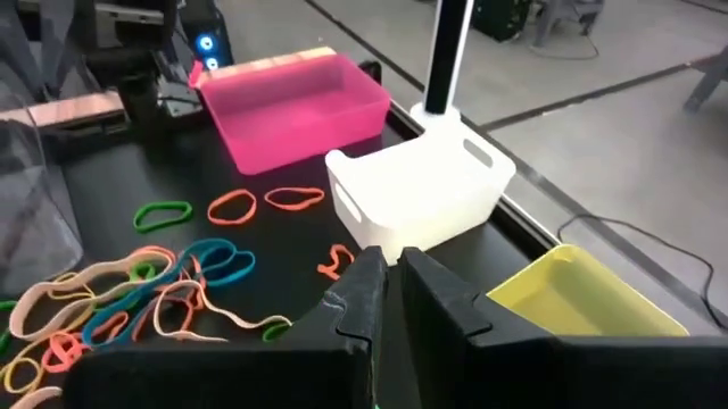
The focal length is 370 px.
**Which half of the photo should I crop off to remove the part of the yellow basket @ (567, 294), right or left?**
Right

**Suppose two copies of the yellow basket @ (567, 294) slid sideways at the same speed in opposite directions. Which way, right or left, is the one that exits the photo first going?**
Right

